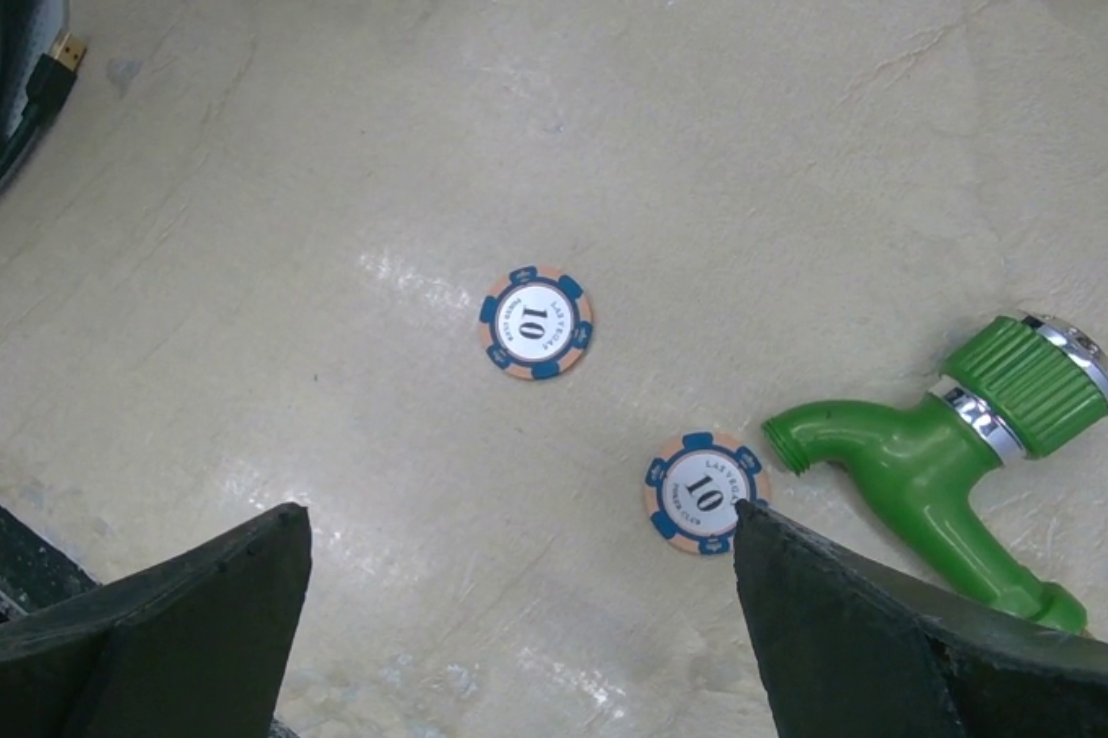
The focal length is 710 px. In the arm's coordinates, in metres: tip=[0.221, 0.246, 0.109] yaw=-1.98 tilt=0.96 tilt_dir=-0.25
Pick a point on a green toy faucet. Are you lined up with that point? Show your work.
Green toy faucet: at (1020, 395)
Going straight down, the gripper lands at: (583, 514)
Gap right in the image ≈ 0.123 m
Gap up in the image ≈ 0.034 m
Image right, in the arm's axes = (cos(yaw), sin(yaw)) = (cos(-1.98), sin(-1.98)) = (-0.398, -0.917)
Image up, in the arm's axes = (-sin(yaw), cos(yaw)) = (0.917, -0.398)
Move = gap right · image right + gap up · image up = 0.123 · (-0.398, -0.917) + 0.034 · (0.917, -0.398) = (-0.018, -0.126) m
Goal = tip + move = (0.221, 0.246) + (-0.018, -0.126) = (0.203, 0.120) m
Length of the move = √((-0.018)² + (-0.126)²) = 0.127 m
Lined up (within 0.02 m)? 0.127 ≥ 0.02, so no
